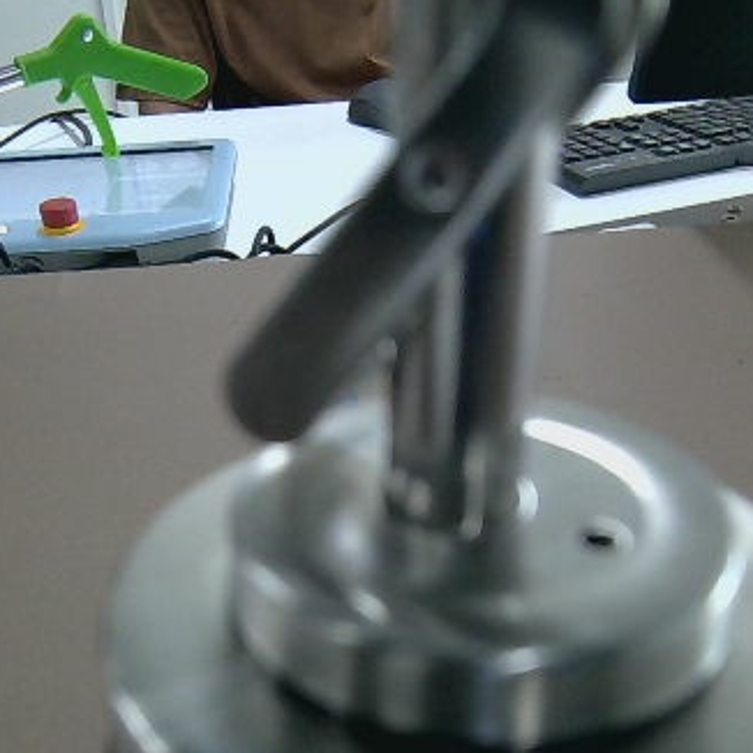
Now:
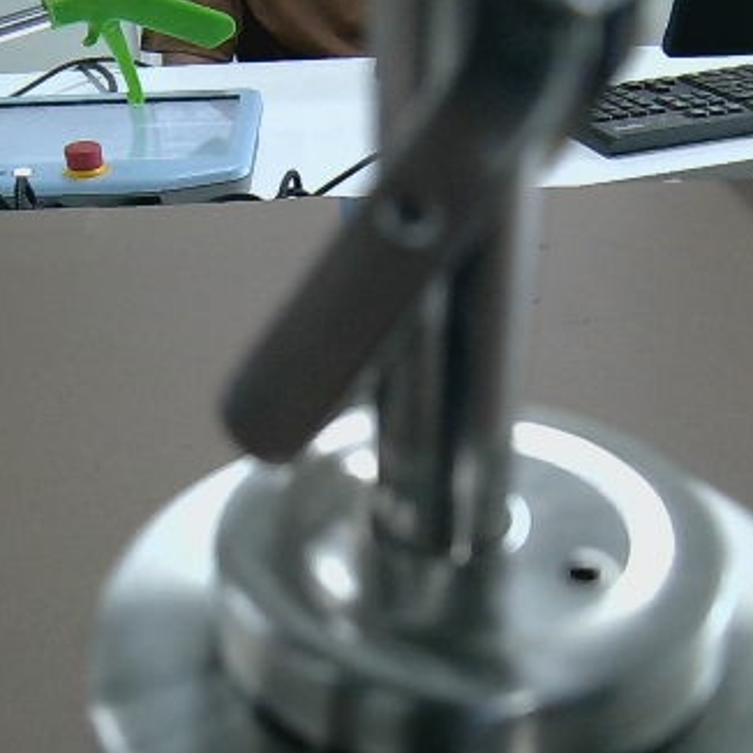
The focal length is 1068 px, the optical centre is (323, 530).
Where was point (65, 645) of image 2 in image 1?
[39, 736]
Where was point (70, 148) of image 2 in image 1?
[45, 205]
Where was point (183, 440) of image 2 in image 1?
[157, 513]
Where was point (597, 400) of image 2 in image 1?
hidden
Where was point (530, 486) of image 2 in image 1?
moved
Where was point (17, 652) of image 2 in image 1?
out of view
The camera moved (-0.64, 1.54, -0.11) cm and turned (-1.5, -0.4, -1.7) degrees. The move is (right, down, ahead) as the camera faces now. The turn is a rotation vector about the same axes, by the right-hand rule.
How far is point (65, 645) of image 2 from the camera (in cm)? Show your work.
Same point in image 1: (39, 736)
Lens distortion: small
Without the rotation = (39, 736) rotated by (1.5, 0.4, 1.7) degrees = (43, 698)
Parallax in y = 698 - 645 = 53 px
Pixels from centre = 698 - 530 = 168 px
Depth = (focal length × move down - pixels from centre × move ahead) / parallax = (1068 × 1.54 - 168 × (-0.11)) / 53 = (1644.72 - (-18.48)) / 53 = 1663.2 / 53 = 31.4 cm
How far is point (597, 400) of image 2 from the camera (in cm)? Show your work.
Same point in image 1: hidden, so can't triangulate
Depth by eye ≈ 41.1 cm
